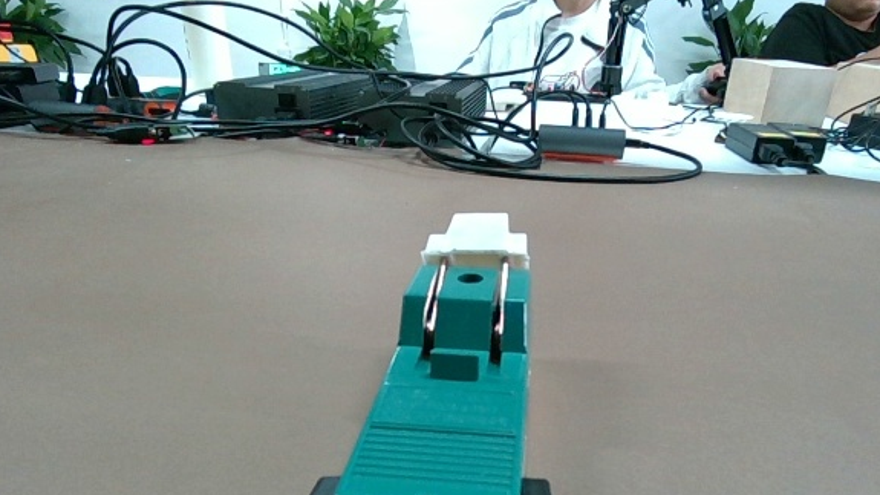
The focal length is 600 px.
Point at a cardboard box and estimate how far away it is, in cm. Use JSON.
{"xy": [767, 89], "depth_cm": 88.9}
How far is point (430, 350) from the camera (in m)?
0.19
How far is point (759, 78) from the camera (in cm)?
91.2
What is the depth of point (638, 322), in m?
0.28
